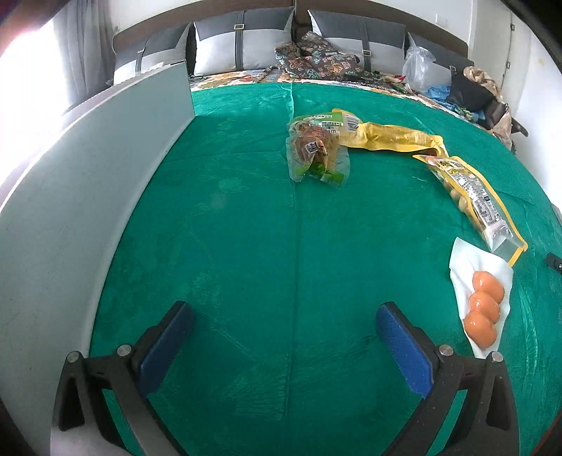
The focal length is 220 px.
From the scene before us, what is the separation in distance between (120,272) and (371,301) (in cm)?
16.9

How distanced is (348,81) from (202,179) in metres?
0.886

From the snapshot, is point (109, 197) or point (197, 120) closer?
point (109, 197)

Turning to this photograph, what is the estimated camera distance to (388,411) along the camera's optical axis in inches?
2.96

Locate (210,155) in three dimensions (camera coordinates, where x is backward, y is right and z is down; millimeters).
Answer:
(-203, -75, -88)

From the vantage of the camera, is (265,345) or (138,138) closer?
(265,345)

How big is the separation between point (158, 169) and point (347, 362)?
9.36 inches

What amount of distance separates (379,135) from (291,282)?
0.191m

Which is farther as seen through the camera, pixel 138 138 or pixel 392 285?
pixel 138 138

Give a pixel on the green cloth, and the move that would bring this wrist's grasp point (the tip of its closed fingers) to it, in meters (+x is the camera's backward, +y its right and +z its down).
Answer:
[246, 246], offset (-0.007, -0.024, -0.031)

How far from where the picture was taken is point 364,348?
98 mm

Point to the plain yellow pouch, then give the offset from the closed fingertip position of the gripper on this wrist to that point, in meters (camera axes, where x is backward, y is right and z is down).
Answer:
(393, 137), offset (-0.075, 0.127, -0.154)

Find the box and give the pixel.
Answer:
(88, 196)

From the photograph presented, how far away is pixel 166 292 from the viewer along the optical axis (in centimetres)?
11.7

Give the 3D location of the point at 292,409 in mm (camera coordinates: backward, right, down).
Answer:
(-80, 4, 81)

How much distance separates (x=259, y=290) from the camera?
4.70 inches

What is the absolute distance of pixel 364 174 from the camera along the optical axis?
183 mm

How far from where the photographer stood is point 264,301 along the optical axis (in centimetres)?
11.5

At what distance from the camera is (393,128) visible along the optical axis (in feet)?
0.690

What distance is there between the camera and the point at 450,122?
34.0 cm

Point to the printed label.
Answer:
(474, 195)
